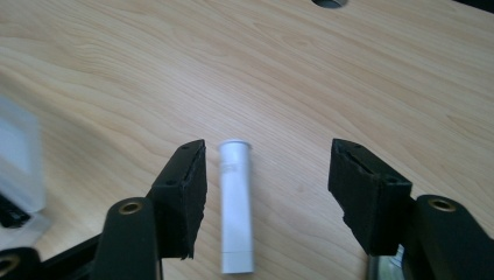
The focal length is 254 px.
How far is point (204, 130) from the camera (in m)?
0.221
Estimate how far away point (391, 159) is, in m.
0.211
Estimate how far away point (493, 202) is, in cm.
19.4
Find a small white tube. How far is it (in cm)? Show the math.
Pixel: (236, 204)
Edges: (222, 207), (250, 206)
Span in pixels = sqrt((250 - 222)**2 + (207 - 206)**2) = 28 px
Real span ~ 1.9 cm
Depth = focal length * real span / span in pixels = 254 * 1.9 / 28 = 17.2 cm
